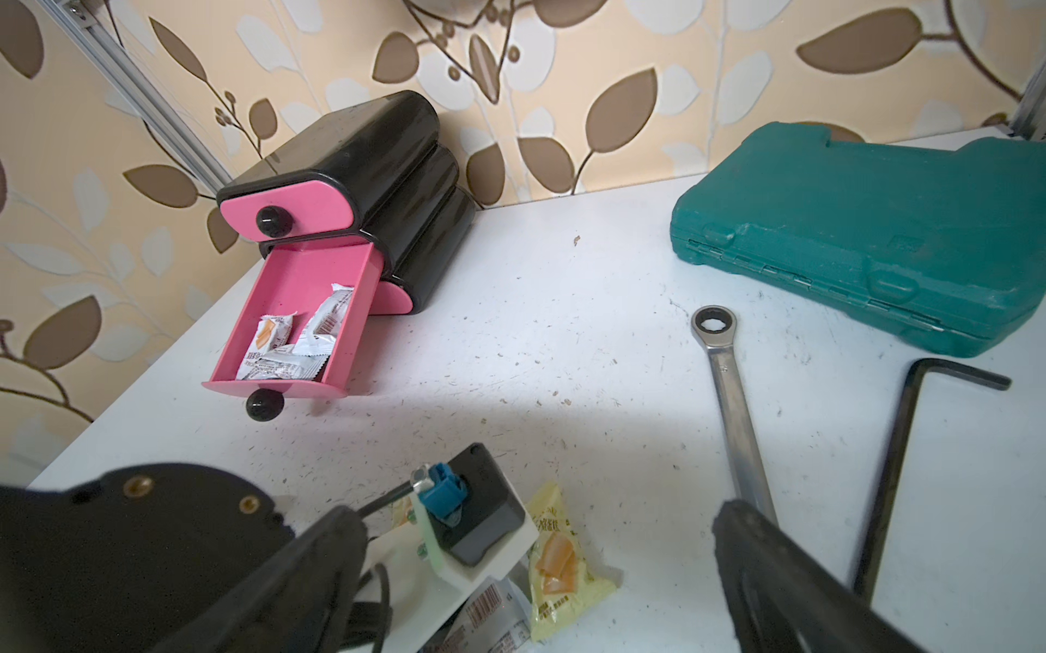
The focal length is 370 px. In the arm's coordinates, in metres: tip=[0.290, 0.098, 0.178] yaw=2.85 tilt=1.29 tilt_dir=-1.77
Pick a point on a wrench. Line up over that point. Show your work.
Wrench: at (742, 447)
Where the gripper would land: (622, 642)
Offset right in the picture ≈ 0.099 m
Offset up in the picture ≈ 0.095 m
Picture right, in the arm's axes = (cos(yaw), sin(yaw)) = (cos(2.85), sin(2.85)) = (-0.958, 0.287)
Picture up, in the arm's axes = (-sin(yaw), cos(yaw)) = (-0.287, -0.958)
Move = offset right × picture right + offset up × picture up = 0.099 × (-0.958, 0.287) + 0.095 × (-0.287, -0.958) = (-0.122, -0.063) m
Goal = tip + move = (0.290, 0.098) + (-0.122, -0.063) = (0.168, 0.035) m
Length of the move = √((-0.122)² + (-0.063)²) = 0.137 m
Lined up before moving (within 0.02 m)? 0.137 ≥ 0.02, so no
